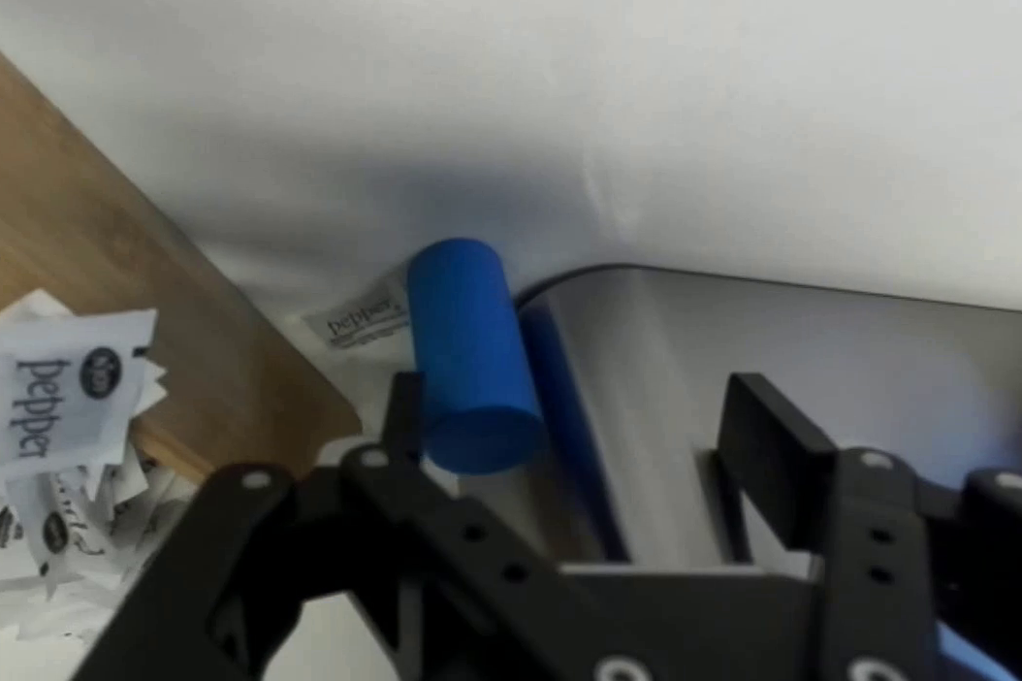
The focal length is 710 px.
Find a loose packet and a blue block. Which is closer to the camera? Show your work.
Loose packet: pixel (360, 321), depth: about 22.4 cm
Blue block: pixel (468, 351), depth: about 17.4 cm
Depths: 17.4 < 22.4
Closer to the camera: blue block
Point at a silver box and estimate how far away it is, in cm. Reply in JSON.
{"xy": [862, 341], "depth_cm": 21.9}
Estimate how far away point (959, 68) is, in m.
0.180
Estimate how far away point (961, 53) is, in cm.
17.7
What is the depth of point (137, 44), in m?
0.154
